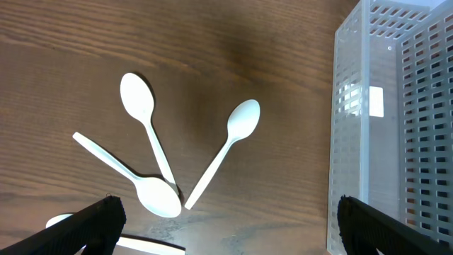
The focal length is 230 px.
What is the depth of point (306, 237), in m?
0.300
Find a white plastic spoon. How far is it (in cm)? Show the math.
Pixel: (244, 117)
Edge pixels: (185, 207), (256, 101)
Apparent size = sqrt((256 - 185)**2 + (207 - 101)**2) = 128 px
True size ~ 16.9 cm
Depth = focal length * true size / apparent size = 230 * 16.9 / 128 = 30.4 cm
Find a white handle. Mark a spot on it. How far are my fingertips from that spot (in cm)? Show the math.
Where the fingertips would meet: pixel (225, 209), depth ~ 9.5 cm
White handle: pixel (208, 174), depth ~ 30.0 cm
Forward = object depth - fingertip depth = 30.0 - 9.5 = 20.5 cm
Right of the fingertips ~ -2.5 cm
Down from the fingertips ~ 2.7 cm
Straight-line distance = sqrt(forward**2 + right**2 + down**2) = sqrt(20.5**2 + (-2.5)**2 + 2.7**2) = 20.8 cm
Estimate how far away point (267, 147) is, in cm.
31.4
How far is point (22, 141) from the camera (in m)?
0.286
